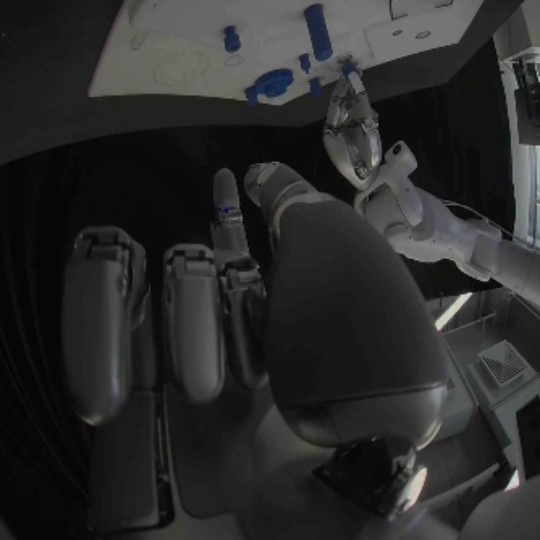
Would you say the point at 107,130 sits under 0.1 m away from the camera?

no

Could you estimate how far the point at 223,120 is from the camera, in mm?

411 mm

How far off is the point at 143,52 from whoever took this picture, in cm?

12.8 cm

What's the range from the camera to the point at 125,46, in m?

0.110 m

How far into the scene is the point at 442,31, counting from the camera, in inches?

6.4 in

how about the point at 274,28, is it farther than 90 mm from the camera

yes

